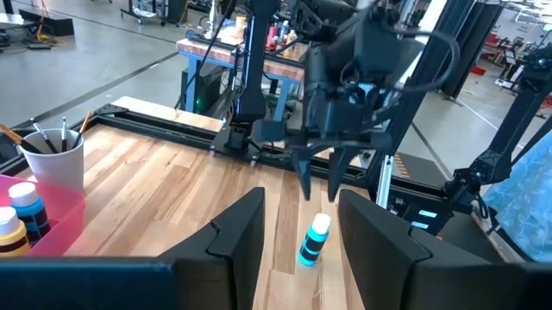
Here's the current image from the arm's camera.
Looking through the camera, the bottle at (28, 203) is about 37.2 centimeters away.
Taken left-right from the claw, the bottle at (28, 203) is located 34.7 centimeters left.
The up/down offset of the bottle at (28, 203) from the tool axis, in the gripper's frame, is 13.0 centimeters down.
